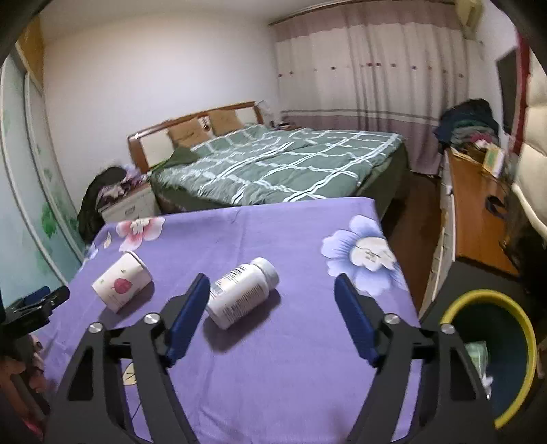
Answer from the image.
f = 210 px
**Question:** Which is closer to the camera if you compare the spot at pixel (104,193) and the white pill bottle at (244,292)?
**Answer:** The white pill bottle at (244,292) sits closer.

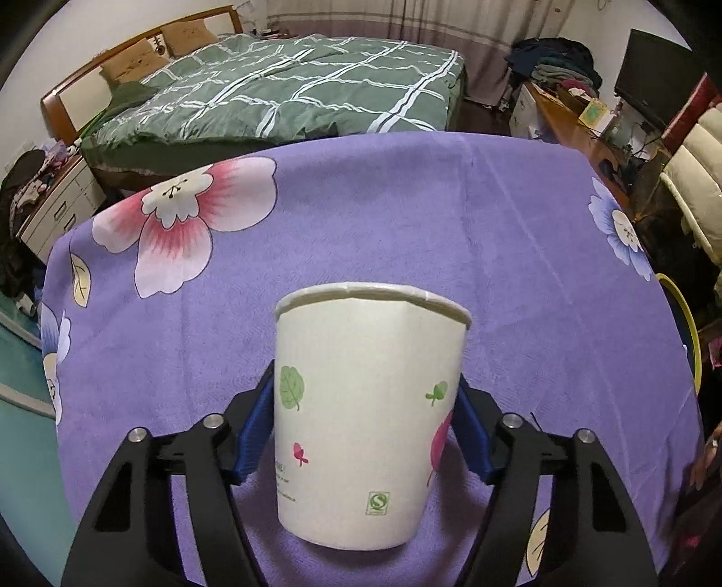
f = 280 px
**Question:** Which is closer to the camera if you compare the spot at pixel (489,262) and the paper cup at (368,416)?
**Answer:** The paper cup at (368,416) sits closer.

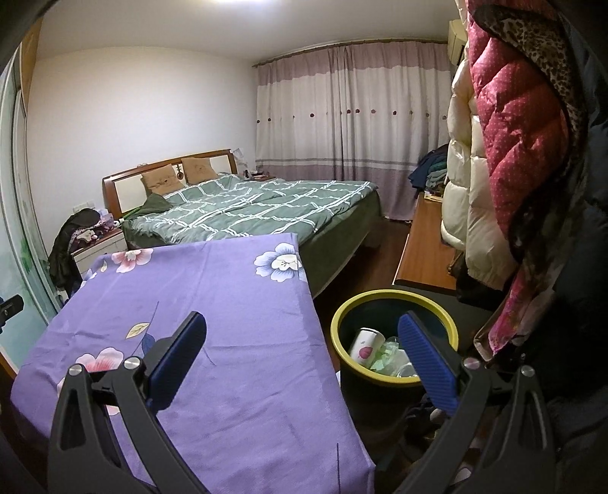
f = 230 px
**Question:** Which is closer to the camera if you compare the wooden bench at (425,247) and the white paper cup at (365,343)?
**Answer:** The white paper cup sits closer.

